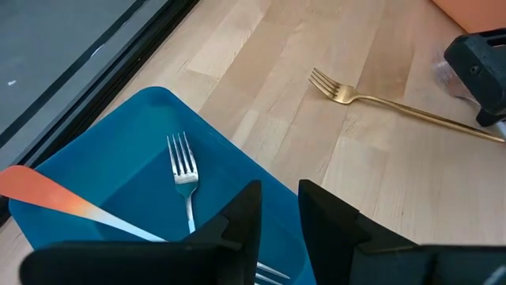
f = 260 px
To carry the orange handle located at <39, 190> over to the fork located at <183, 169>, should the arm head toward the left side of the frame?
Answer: No
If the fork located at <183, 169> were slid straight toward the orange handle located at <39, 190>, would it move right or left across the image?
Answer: Left
